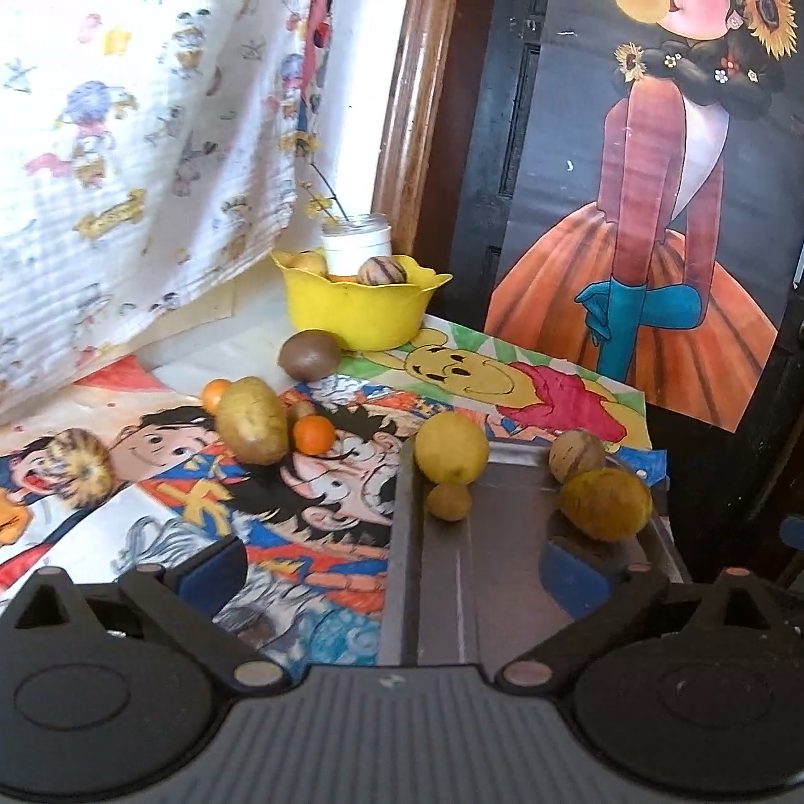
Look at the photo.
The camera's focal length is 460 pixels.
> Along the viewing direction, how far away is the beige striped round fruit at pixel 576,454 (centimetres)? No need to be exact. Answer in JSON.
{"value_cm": 34}
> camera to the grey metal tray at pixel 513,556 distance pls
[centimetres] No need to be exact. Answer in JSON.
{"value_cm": 29}
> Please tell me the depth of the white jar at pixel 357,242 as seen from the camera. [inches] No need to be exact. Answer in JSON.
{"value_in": 19}
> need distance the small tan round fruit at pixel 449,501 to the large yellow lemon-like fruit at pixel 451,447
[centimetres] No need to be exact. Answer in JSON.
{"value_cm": 4}
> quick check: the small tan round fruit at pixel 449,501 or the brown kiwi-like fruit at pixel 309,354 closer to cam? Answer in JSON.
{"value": "small tan round fruit"}
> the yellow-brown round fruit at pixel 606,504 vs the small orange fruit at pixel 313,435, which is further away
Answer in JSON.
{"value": "small orange fruit"}
